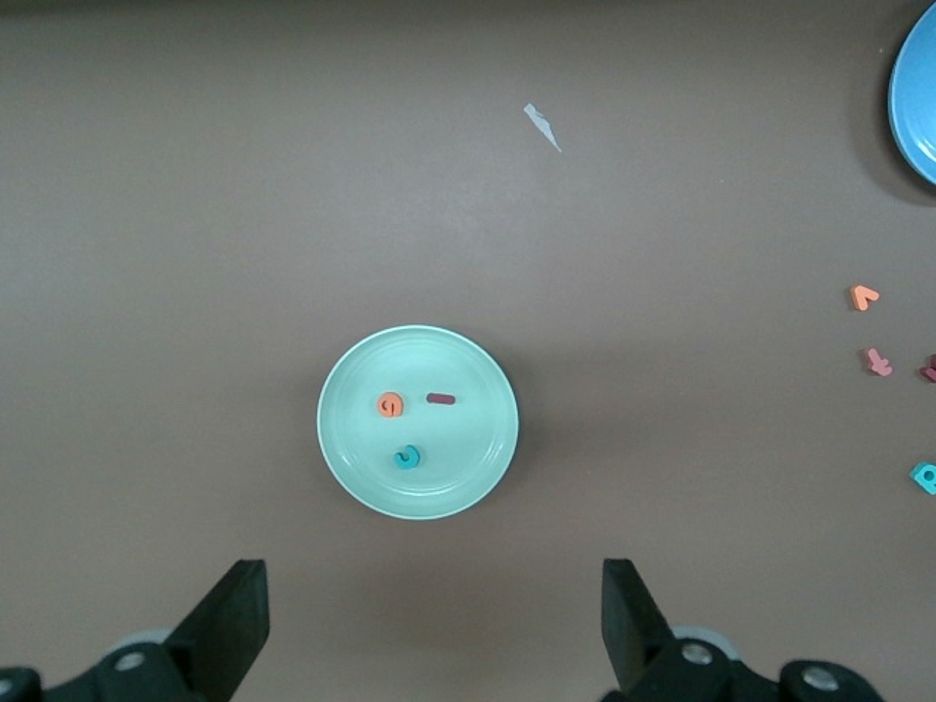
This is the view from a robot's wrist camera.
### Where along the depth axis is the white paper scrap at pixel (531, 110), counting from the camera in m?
Approximately 0.539 metres.

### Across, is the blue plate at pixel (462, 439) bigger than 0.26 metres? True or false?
False.

